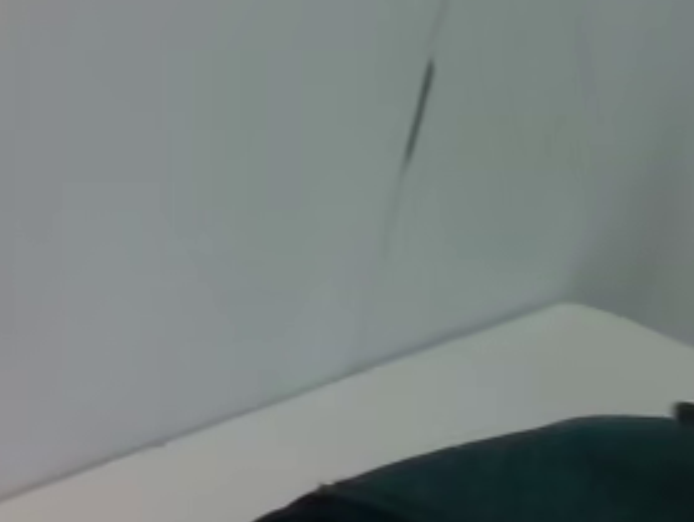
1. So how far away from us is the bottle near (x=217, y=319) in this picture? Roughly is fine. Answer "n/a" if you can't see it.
n/a
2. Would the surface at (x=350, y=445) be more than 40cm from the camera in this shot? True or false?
True.
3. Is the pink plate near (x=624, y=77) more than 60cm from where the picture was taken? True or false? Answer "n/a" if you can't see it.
n/a
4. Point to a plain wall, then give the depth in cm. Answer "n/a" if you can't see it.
(x=111, y=18), 46cm
